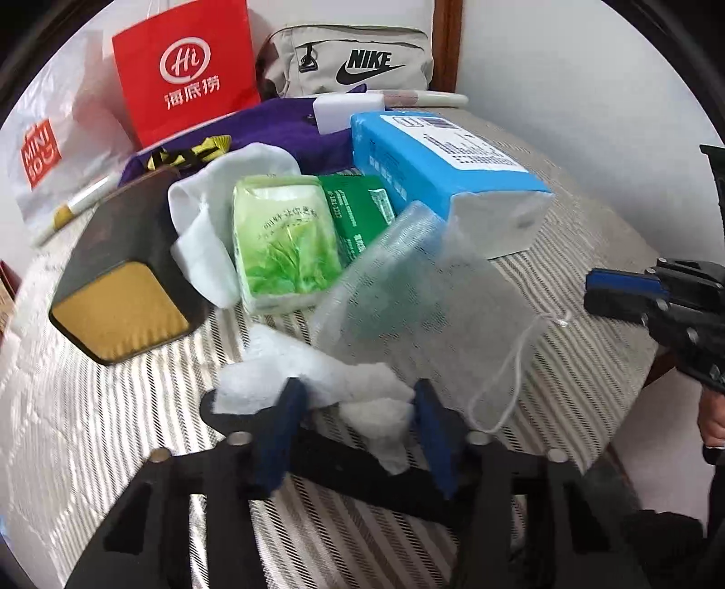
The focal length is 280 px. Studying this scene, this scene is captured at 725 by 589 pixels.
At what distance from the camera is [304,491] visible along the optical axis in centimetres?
9.9

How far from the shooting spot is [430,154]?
140 millimetres

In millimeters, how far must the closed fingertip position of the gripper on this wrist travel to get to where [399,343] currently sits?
31

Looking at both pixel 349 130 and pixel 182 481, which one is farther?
pixel 349 130

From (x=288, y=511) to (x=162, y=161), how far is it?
36.5 centimetres

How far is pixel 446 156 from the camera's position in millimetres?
138

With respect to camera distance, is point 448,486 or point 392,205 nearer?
point 448,486

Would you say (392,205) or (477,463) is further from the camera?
(392,205)

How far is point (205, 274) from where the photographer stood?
0.12 meters

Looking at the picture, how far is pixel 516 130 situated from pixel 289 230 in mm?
659

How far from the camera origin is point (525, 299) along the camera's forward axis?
0.16 m

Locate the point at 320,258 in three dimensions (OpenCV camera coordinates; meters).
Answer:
(-0.019, -0.028, 0.137)

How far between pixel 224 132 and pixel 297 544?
436mm

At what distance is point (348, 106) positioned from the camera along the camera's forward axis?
257 mm

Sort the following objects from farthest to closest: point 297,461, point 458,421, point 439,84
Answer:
point 439,84, point 297,461, point 458,421

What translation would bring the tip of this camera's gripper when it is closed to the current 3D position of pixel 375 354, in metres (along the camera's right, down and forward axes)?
(0.009, -0.015, 0.005)

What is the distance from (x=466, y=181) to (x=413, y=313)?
7.6 cm

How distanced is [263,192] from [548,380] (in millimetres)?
187

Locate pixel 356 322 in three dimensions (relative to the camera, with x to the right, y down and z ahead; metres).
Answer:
(-0.001, 0.004, 0.141)

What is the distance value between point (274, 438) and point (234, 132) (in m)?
0.39

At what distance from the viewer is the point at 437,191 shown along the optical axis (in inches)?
4.94

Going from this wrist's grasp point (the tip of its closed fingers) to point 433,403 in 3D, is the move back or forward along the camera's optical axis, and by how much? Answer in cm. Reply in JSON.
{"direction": "back", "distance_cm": 3.6}

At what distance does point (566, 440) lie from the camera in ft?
0.35

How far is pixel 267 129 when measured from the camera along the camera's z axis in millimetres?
313

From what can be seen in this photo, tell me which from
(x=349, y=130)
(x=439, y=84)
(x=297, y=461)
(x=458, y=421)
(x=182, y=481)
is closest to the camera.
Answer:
(x=182, y=481)

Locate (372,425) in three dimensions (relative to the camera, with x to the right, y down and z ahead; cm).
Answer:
(0.5, 4.3, 10.4)

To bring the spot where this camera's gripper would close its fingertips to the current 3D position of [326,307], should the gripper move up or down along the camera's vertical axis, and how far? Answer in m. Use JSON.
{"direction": "up", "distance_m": 0.038}
